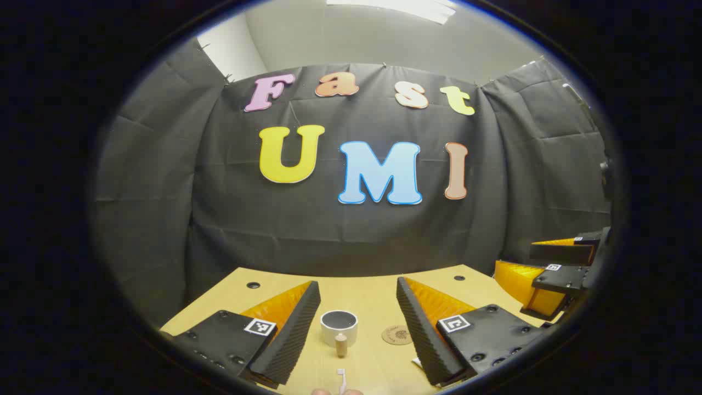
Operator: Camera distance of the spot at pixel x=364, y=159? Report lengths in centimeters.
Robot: 60.4 cm.
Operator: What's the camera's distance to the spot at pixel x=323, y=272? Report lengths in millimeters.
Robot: 587 mm.
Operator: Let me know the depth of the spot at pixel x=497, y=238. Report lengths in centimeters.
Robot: 58.9 cm.
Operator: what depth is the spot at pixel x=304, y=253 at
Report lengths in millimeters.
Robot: 588 mm.
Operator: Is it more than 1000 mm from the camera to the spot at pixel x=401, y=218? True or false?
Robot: False.
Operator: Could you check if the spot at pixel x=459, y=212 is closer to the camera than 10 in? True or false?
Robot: False.
